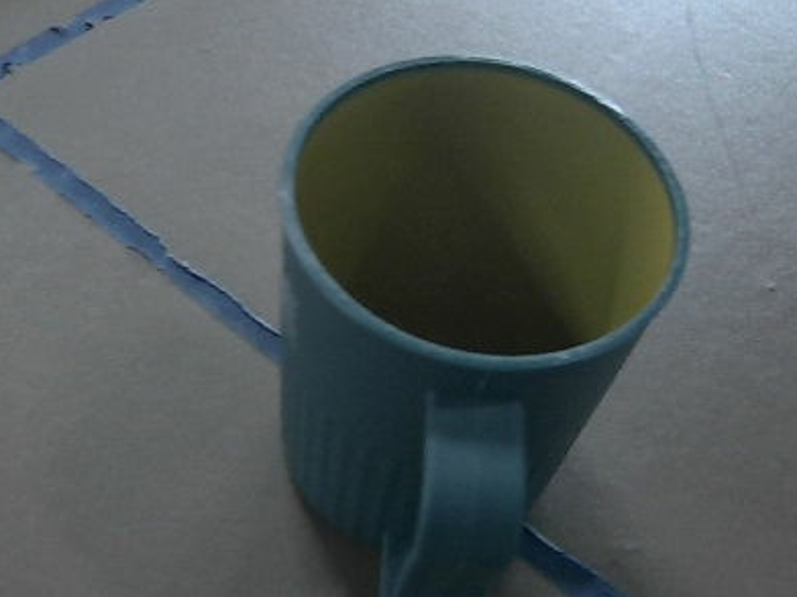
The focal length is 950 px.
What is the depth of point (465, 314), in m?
0.27
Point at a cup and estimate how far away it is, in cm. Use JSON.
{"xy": [486, 223], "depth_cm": 24.2}
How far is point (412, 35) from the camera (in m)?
0.37
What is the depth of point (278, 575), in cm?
23.6
